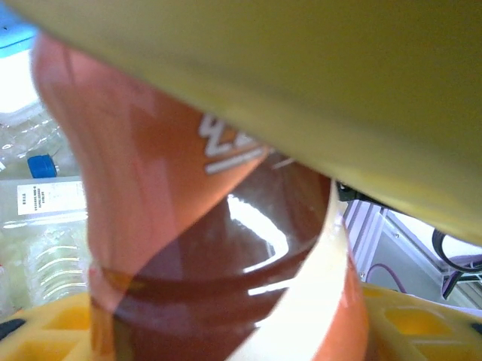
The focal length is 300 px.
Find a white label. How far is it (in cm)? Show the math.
Pixel: (62, 195)
Edge pixels: (50, 183), (52, 211)
Span in the image = sqrt((52 - 50)^2 + (211 - 183)^2) = 28 px
True span ≈ 3.2 cm
Depth = focal length * true span / span in the image = 300 * 3.2 / 28 = 34.3 cm
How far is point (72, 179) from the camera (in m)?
0.341
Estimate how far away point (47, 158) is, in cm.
35.3
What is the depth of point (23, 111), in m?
0.364
